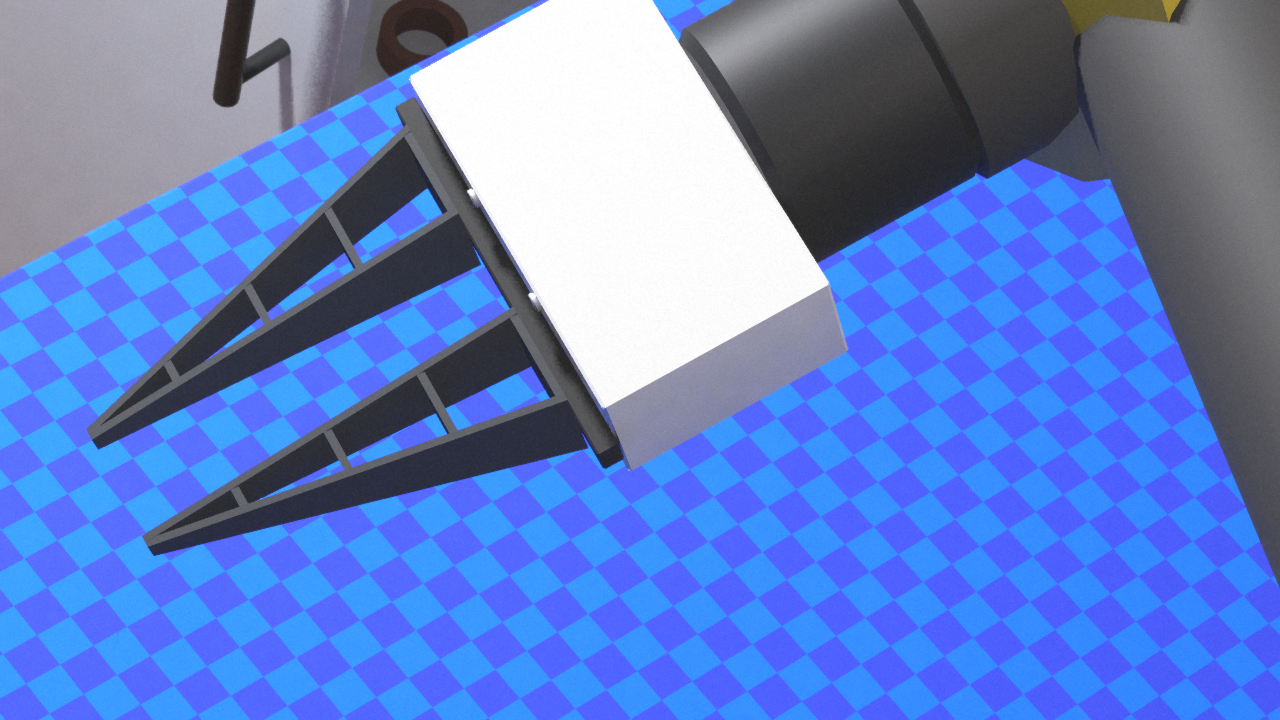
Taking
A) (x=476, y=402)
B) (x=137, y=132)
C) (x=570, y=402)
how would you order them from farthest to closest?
(x=137, y=132)
(x=476, y=402)
(x=570, y=402)

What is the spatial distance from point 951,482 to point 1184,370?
0.095 meters

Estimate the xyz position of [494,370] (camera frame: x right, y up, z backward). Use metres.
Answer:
(-0.036, -0.003, -1.142)

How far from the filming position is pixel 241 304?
115.0 centimetres

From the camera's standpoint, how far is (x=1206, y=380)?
41.99 inches

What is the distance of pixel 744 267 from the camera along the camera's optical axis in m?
1.113

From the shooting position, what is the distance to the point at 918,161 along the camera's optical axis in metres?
1.127

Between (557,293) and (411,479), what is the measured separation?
2.34 inches

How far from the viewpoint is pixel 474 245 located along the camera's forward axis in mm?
1147

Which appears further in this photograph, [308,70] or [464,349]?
[308,70]

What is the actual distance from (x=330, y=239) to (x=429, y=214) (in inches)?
12.05

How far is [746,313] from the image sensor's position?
110.8cm

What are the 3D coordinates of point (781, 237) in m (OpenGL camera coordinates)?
(0.035, 0.030, -1.115)

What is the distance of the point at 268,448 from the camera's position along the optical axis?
55.22 inches

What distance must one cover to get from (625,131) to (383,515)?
29.1cm

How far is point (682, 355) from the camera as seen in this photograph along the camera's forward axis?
3.629ft

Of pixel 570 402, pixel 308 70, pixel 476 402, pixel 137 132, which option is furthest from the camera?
pixel 137 132

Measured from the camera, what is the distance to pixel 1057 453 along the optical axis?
1.453 m

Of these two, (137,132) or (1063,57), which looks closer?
(1063,57)

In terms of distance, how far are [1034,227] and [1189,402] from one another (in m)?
0.080

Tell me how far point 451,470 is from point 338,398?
29.2 cm

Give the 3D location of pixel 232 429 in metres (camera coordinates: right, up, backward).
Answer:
(-0.125, -0.021, -1.404)

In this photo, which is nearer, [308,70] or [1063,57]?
[1063,57]
